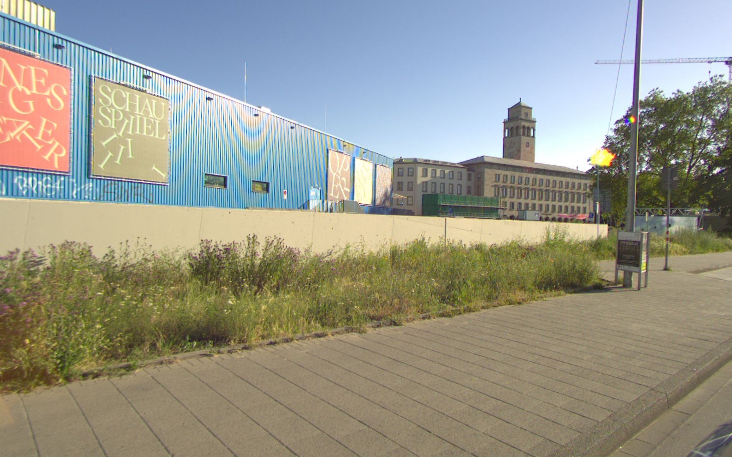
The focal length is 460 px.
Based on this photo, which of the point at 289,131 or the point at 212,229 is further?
the point at 289,131

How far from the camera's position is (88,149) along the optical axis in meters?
19.6

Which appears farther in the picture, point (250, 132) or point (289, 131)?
point (289, 131)

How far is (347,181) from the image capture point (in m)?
42.8

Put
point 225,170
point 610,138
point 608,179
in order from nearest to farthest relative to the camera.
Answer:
point 225,170
point 608,179
point 610,138

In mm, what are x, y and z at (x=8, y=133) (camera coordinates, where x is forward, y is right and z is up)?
(16533, -13551, 3462)

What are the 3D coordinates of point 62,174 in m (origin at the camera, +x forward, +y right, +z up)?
(18.56, -12.82, 2.17)

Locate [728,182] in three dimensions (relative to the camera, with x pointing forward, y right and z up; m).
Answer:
(60.02, 44.96, 5.51)

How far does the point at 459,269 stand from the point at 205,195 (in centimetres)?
2073

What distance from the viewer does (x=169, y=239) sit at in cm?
801

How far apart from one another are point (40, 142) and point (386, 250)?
1554 centimetres

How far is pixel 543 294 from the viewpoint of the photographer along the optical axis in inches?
348

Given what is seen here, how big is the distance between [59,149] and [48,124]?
1012 mm

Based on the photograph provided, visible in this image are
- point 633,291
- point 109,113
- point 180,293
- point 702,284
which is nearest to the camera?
point 180,293

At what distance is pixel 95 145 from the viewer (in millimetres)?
19793

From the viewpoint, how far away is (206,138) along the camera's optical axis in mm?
26066

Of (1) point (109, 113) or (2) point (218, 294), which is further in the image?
(1) point (109, 113)

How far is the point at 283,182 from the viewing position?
33356 millimetres

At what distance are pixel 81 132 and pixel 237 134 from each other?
10.3 m

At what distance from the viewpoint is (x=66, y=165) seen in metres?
18.6

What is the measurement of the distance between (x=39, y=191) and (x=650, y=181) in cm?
7619

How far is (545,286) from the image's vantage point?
9736mm

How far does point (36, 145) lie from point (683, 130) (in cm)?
7545
